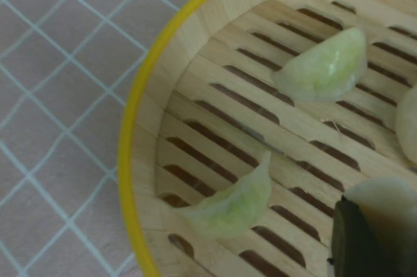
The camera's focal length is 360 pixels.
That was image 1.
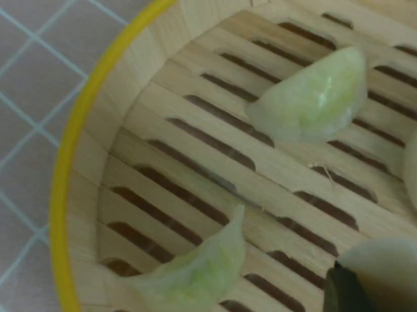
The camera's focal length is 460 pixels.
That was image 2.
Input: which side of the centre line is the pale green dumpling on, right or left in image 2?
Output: right
